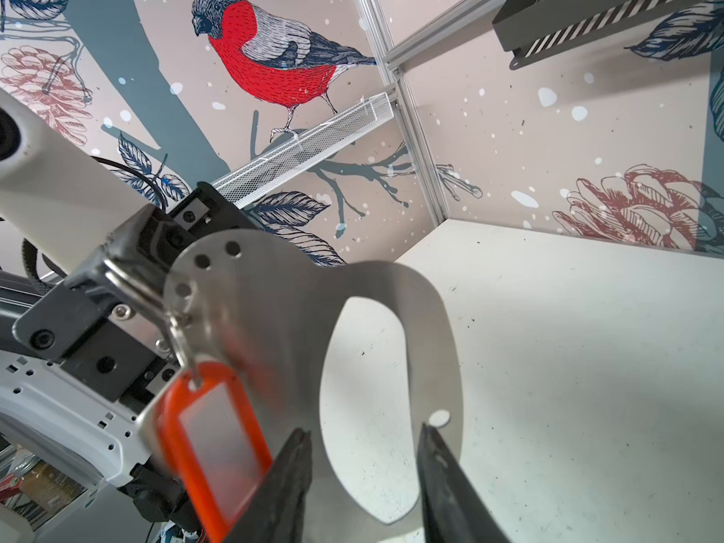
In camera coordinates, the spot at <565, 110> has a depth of 521 millimeters.
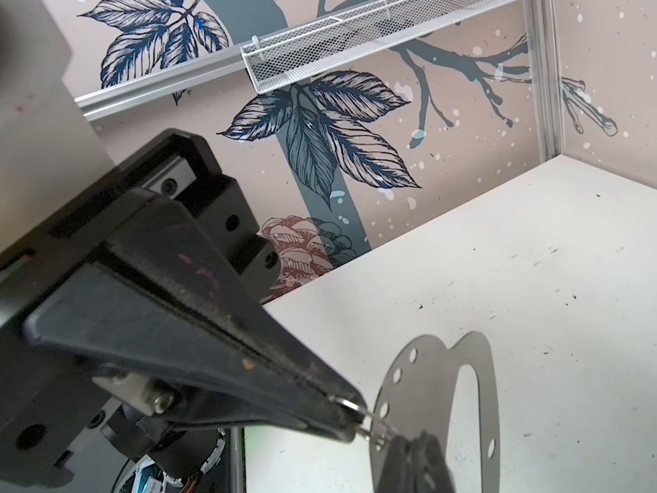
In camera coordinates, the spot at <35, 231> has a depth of 132 millimeters.
